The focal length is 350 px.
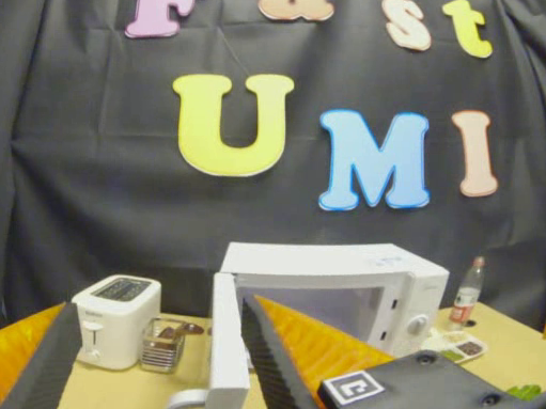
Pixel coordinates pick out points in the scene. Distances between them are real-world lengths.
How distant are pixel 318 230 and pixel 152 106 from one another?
64.2 centimetres

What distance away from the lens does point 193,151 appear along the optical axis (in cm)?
92.6

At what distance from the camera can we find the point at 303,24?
1022 millimetres

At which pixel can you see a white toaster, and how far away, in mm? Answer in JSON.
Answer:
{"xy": [114, 320], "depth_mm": 549}

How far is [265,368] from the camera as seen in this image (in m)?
0.12

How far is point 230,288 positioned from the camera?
20.75 inches

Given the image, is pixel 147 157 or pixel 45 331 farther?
pixel 147 157

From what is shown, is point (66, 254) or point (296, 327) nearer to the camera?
point (296, 327)

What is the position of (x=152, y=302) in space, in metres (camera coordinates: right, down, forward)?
(-0.242, 0.249, 0.683)

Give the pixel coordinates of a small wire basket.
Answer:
(166,346)

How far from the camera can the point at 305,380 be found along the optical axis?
9.6 centimetres

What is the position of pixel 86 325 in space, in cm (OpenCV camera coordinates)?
(-32.0, 27.4, 53.7)

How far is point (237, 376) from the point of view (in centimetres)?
27.8

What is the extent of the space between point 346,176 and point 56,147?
877 millimetres

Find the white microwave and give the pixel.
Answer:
(346, 288)

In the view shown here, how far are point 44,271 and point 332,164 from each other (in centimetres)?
95.8

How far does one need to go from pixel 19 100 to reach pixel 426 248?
1451 mm

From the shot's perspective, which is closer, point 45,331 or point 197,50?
point 45,331

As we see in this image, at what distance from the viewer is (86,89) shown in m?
0.88

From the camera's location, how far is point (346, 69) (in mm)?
1024
